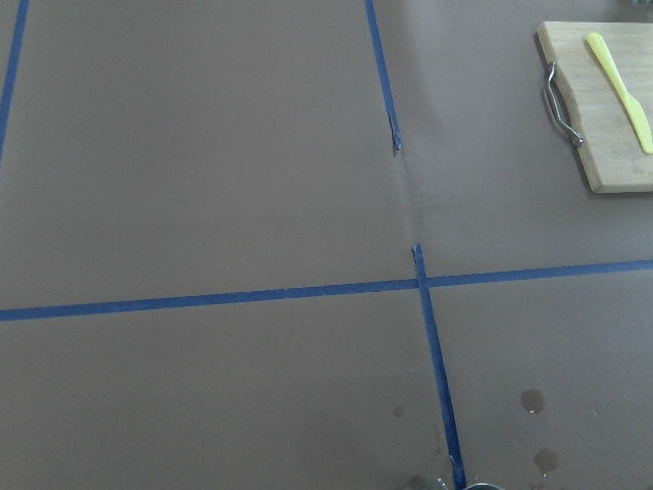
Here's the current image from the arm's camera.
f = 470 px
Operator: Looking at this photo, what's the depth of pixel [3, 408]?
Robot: It's about 378 millimeters away.
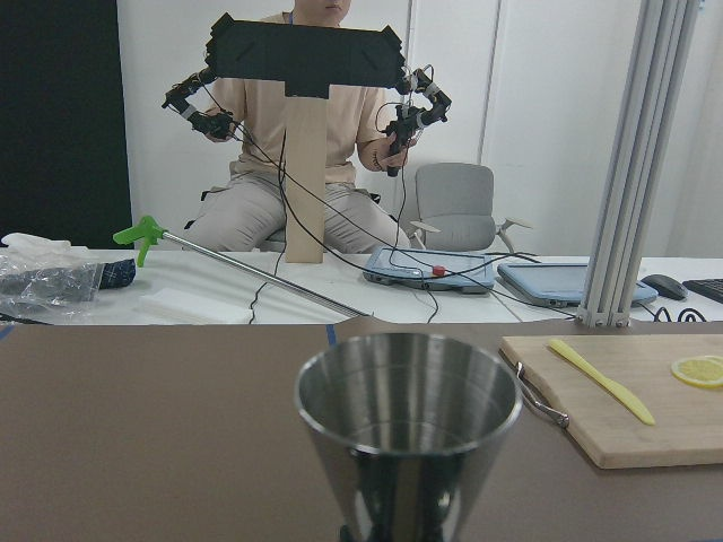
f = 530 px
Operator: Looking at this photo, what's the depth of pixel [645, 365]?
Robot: It's about 618 millimeters away.
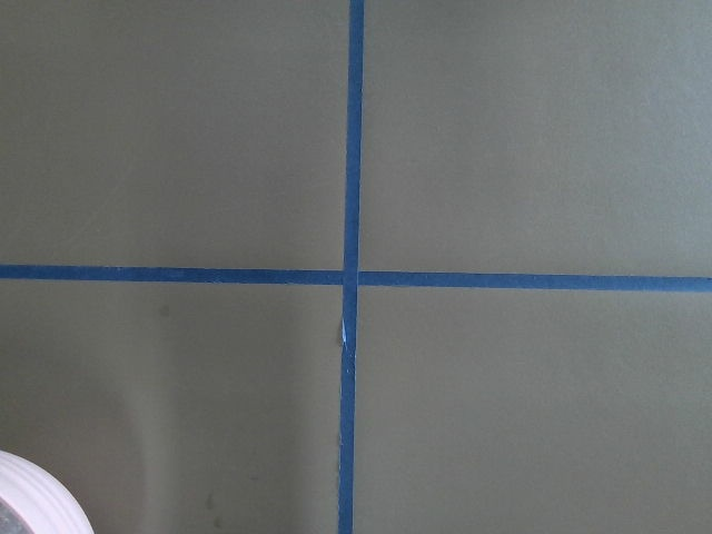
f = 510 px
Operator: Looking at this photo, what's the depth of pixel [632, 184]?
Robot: It's about 357 millimeters away.
